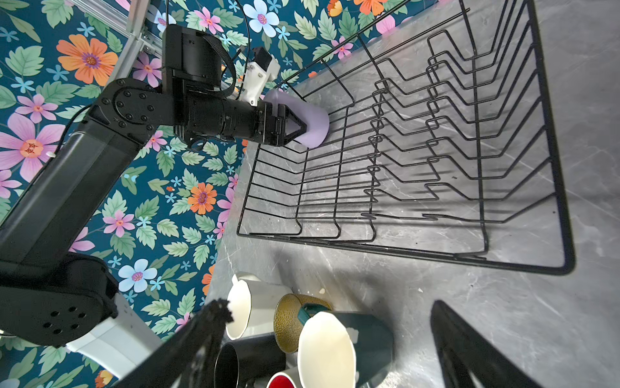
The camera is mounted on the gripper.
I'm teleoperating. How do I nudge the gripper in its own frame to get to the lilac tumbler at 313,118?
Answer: Left 1.7 cm; up 0.2 cm; forward 41.2 cm
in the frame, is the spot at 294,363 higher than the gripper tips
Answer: No
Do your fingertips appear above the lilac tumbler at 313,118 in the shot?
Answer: No
